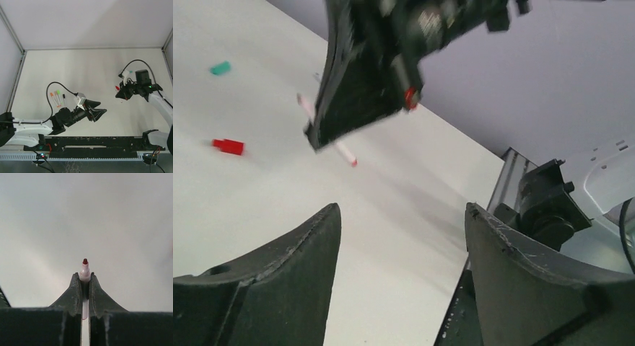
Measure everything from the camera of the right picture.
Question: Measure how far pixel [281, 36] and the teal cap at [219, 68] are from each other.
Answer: They're about 19.6 cm apart.

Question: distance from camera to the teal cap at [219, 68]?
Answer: Around 47.3 cm.

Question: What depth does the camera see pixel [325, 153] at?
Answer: Close to 44.7 cm.

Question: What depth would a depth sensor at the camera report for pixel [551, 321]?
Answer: I'd say 6.1 cm.

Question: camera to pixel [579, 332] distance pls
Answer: 5.7 cm or so.

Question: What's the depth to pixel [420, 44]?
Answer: Around 23.4 cm.

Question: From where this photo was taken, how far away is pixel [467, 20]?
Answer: Roughly 24.4 cm from the viewpoint.

